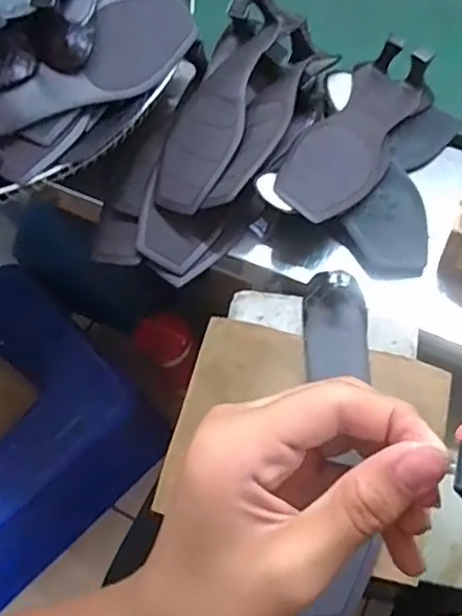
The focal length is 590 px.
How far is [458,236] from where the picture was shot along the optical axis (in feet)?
1.479

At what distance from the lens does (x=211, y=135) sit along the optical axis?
20.89 inches

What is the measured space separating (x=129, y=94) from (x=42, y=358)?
2.575 ft

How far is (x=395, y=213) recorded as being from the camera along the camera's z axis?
51.8 cm

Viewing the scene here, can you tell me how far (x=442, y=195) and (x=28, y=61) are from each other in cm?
37.8

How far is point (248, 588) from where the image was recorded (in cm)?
19.4

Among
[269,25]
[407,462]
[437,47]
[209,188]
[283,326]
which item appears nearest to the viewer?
[407,462]

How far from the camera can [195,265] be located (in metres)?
0.533

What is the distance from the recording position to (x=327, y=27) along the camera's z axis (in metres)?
0.724

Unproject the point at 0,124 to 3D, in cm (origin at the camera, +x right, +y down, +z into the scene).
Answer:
(-18.4, -14.8, 48.9)

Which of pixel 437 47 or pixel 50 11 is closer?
pixel 50 11

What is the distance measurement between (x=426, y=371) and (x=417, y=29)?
0.473m

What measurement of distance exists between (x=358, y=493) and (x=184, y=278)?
0.362 metres

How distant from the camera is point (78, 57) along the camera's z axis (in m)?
0.483

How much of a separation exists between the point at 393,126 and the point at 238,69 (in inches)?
6.34

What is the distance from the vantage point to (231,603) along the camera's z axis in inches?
7.70

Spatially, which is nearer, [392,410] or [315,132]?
[392,410]

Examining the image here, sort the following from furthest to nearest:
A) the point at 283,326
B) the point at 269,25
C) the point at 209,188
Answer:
the point at 269,25 → the point at 209,188 → the point at 283,326

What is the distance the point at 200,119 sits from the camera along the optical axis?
0.546 meters

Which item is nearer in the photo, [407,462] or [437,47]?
[407,462]

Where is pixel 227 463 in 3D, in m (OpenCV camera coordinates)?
(0.000, 0.050, 0.196)

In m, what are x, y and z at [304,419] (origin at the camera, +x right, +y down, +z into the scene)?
(0.025, 0.037, 0.198)

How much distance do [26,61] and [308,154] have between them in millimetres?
246
